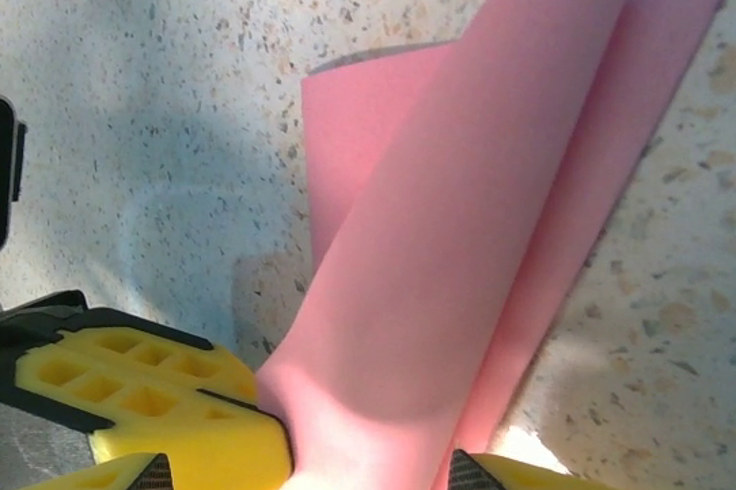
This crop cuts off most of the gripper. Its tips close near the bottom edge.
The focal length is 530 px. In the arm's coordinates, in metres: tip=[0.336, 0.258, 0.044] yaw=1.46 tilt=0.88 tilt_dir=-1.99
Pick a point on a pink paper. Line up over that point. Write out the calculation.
Pink paper: at (471, 160)
Going straight down, the gripper lands at: (369, 449)
Offset right in the picture ≈ 0.016 m
Offset up in the picture ≈ 0.054 m
Picture right, in the arm's axes = (cos(yaw), sin(yaw)) = (cos(1.46), sin(1.46)) = (0.111, 0.994)
Picture up, in the arm's axes = (-sin(yaw), cos(yaw)) = (-0.994, 0.111)
Move = offset right * picture right + offset up * picture up = 0.016 * (0.111, 0.994) + 0.054 * (-0.994, 0.111) = (-0.052, 0.022) m
Target = tip + move = (0.336, 0.258) + (-0.052, 0.022) = (0.284, 0.280) m
Distance to move = sqrt((-0.052)^2 + 0.022^2) = 0.056 m
Lined up before the move (within 0.02 m)? 0.056 >= 0.02, so no
